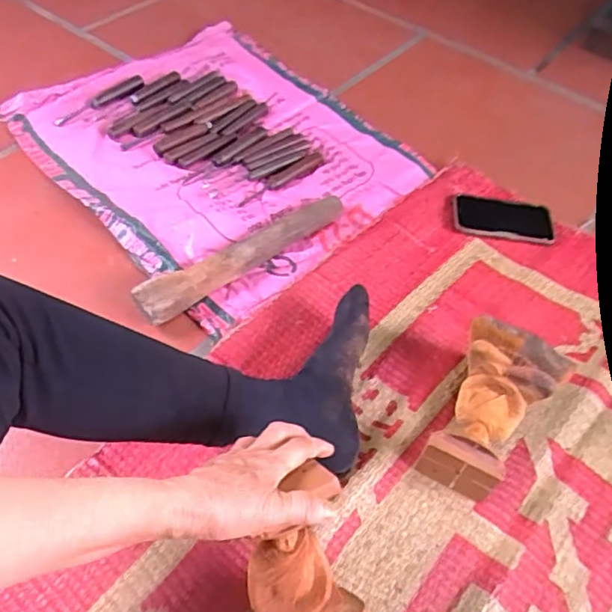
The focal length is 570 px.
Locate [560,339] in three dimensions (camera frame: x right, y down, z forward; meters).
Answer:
(0.324, 0.043, 0.733)

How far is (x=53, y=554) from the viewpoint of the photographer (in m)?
0.335

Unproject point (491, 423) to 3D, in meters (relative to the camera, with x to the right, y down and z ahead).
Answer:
(0.197, 0.124, 0.609)

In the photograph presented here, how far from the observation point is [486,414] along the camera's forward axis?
61.3cm

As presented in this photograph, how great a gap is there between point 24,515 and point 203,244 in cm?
50.9

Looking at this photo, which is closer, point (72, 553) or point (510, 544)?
point (72, 553)

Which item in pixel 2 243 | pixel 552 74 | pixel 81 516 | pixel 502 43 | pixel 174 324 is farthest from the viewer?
pixel 502 43

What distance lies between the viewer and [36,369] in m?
0.443

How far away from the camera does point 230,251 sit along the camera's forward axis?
2.478 feet

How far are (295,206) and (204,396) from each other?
39.5 centimetres

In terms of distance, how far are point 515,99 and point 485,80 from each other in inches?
3.12

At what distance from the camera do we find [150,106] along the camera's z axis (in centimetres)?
97.5

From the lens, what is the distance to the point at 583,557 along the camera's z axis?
0.577m

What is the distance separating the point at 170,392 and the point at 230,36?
821 mm

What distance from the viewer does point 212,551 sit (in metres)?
0.570

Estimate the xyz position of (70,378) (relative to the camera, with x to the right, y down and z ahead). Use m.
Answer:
(-0.191, 0.059, 0.466)

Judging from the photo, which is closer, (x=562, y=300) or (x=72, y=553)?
(x=72, y=553)

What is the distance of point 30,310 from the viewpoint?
45.5 centimetres

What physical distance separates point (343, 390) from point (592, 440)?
0.957 ft

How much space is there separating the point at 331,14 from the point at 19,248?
0.758 m

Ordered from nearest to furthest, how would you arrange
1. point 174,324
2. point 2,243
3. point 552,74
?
point 174,324
point 2,243
point 552,74

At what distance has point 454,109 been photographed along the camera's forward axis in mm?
1053

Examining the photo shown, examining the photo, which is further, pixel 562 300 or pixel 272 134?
pixel 272 134
